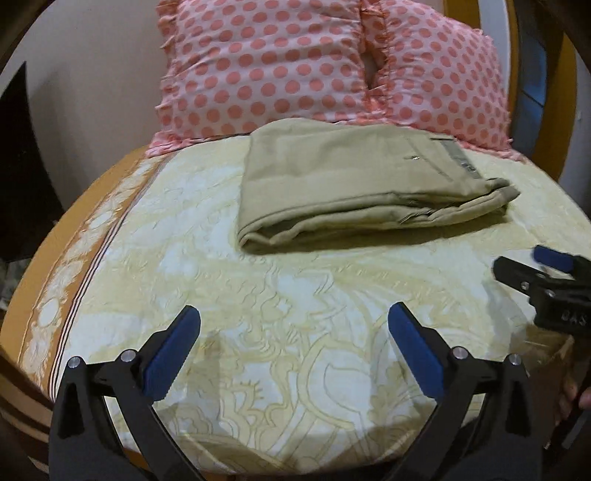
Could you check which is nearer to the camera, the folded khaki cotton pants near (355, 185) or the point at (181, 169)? the folded khaki cotton pants near (355, 185)
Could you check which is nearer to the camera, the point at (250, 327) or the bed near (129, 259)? the point at (250, 327)
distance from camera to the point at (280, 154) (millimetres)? about 249 millimetres
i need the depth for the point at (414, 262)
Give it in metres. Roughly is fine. about 0.15 metres
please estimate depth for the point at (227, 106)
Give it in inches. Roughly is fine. about 14 inches
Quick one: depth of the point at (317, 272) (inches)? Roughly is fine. about 6 inches
